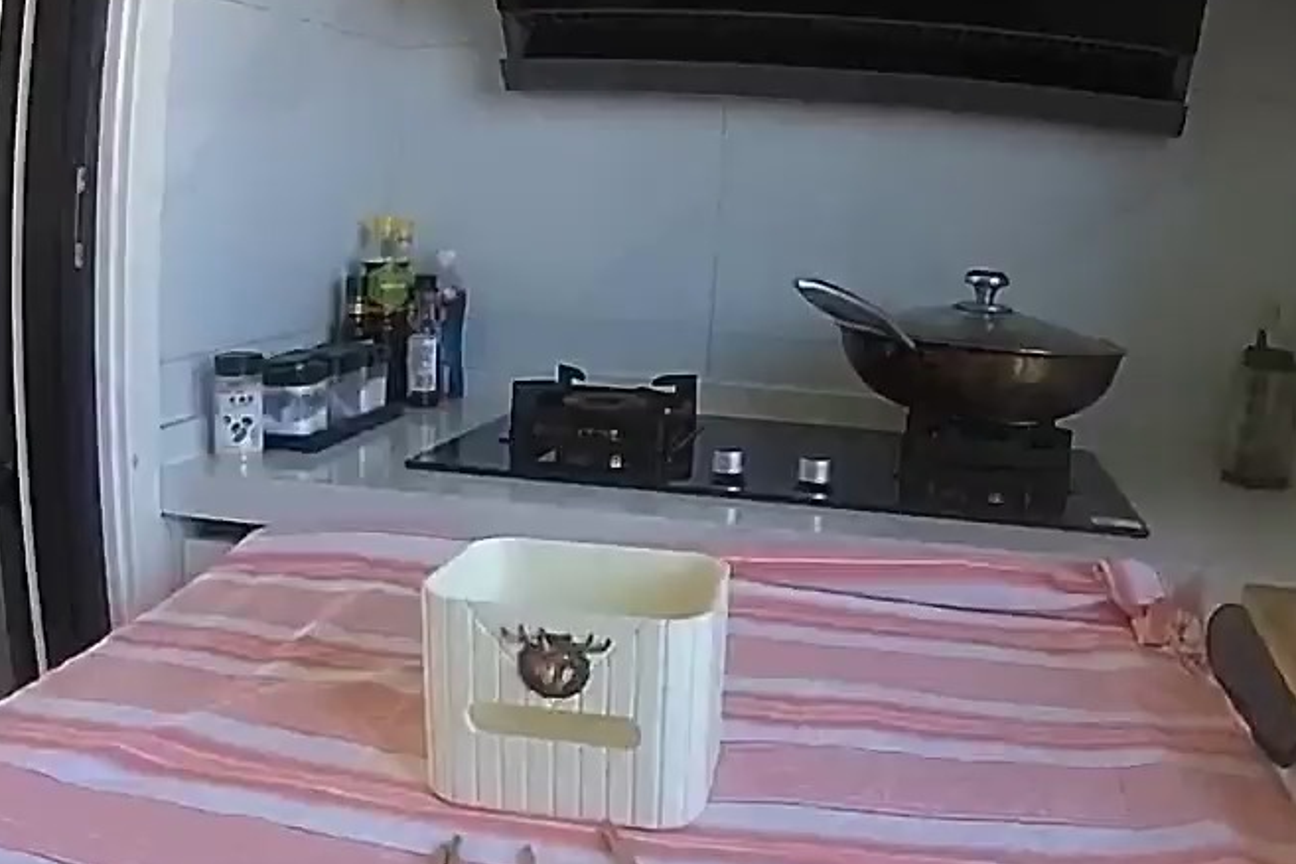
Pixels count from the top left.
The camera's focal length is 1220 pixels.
In the real world, how wide is the cream ribbed plastic utensil box @ x=569, y=665? Just about 164 mm.
Say the depth of the cream ribbed plastic utensil box @ x=569, y=665. Roughly 635 mm from the viewpoint.
